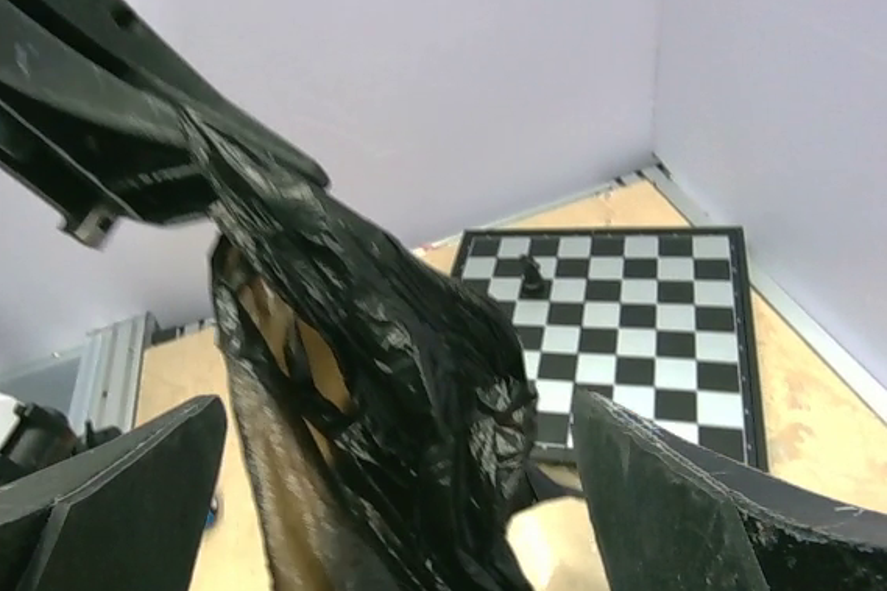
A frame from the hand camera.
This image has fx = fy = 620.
1. Is the fingertip distance to the trash bag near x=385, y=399 shorter than 1.8 inches?
(1) No (2) Yes
2
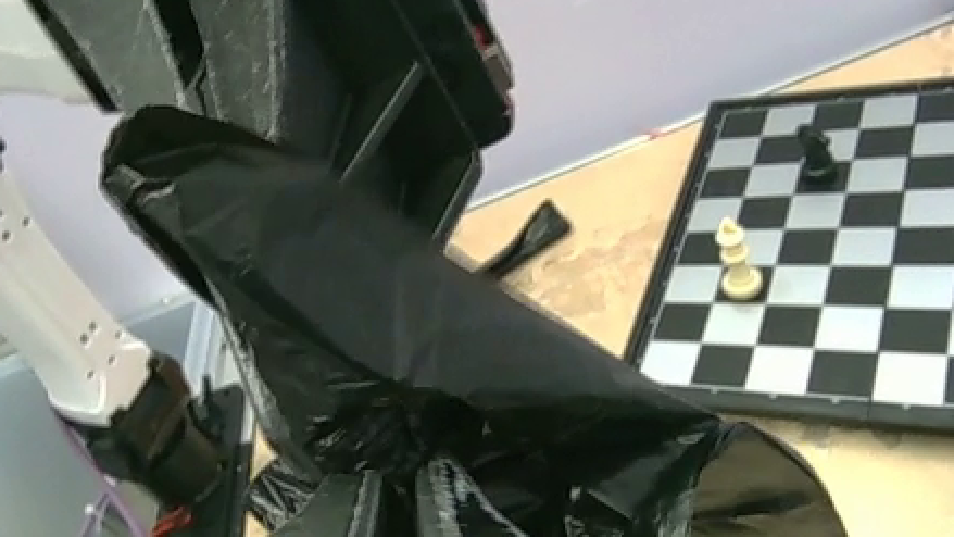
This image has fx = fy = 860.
2. Is the fingertip distance to the trash bag near x=385, y=359 shorter than 2 inches?
(1) Yes (2) No
1
